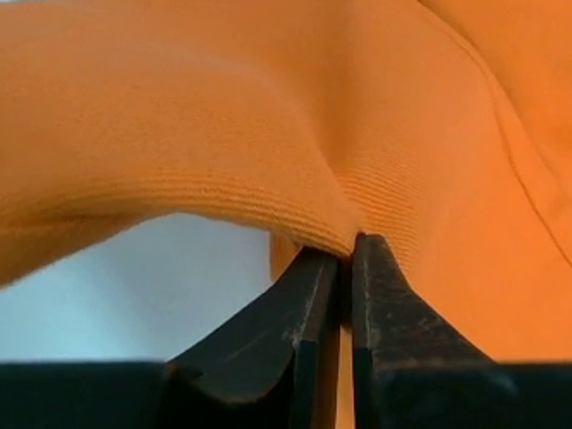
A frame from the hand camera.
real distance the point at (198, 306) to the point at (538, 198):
17.4 centimetres.
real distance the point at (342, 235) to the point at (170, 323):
20.6 centimetres.
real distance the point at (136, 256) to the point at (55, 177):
17.8 centimetres.
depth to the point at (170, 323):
32.7 centimetres.
